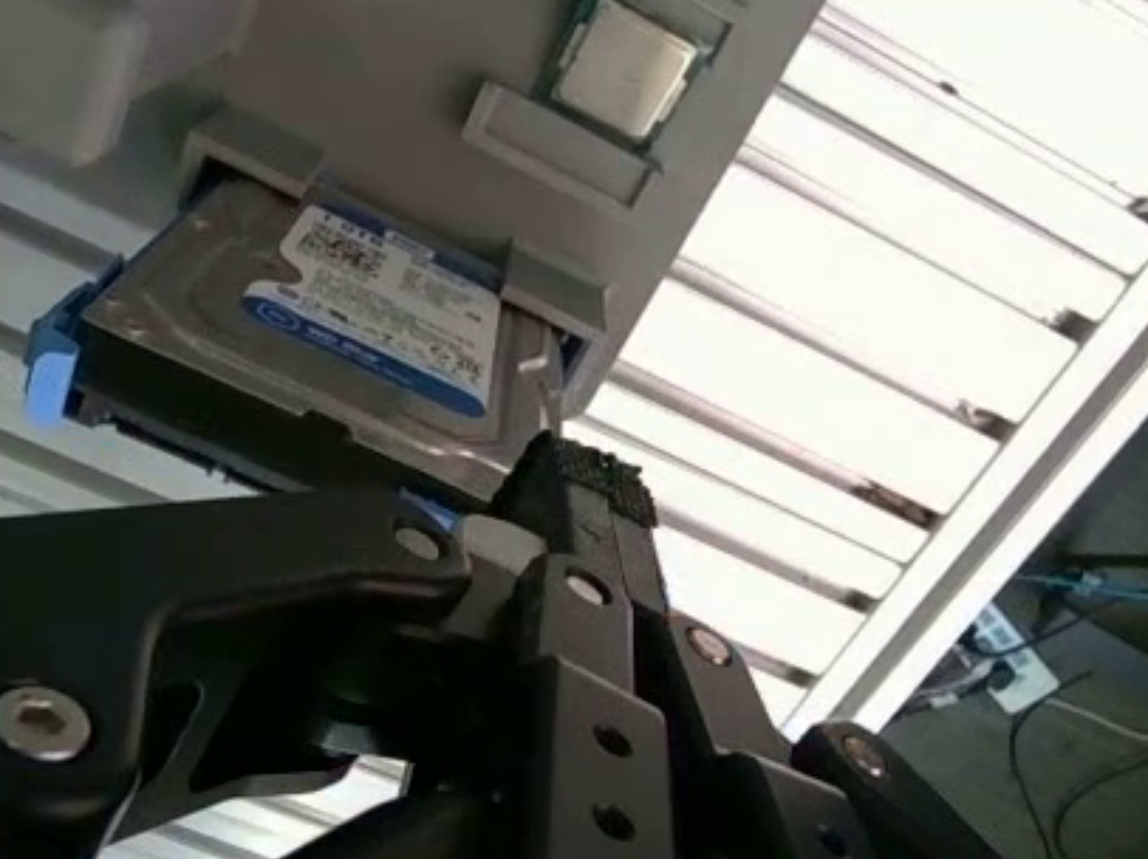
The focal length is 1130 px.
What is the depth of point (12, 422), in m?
0.40
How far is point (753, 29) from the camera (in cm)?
30.9
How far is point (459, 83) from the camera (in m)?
0.32
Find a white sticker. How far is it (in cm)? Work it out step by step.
Pixel: (377, 300)
Edge pixels: (283, 254), (494, 351)
Span in pixels = √((494 - 283)² + (351 - 254)²) = 232 px
Actual span ≈ 5.7 cm
Distance = focal length · actual span / span in pixels = 1130 · 5.7 / 232 = 27.8 cm
